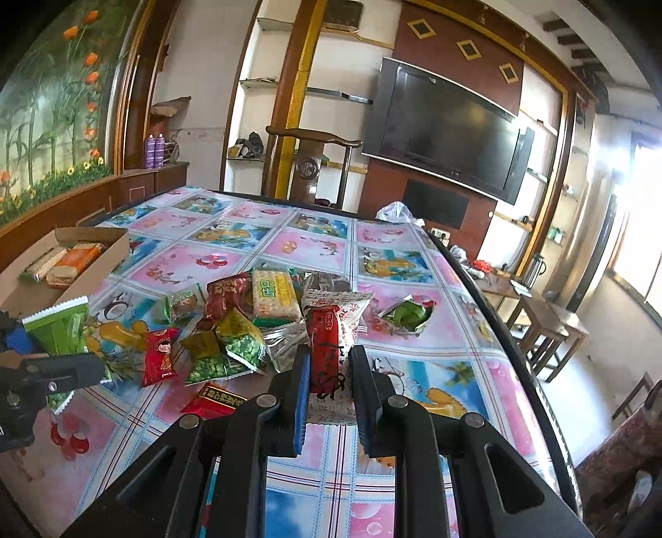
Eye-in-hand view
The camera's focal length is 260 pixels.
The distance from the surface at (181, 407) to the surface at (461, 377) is 260 mm.
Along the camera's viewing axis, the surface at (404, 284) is 382 mm out.
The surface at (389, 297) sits 348 mm from the camera.
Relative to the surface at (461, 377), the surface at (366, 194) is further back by 1388 mm.
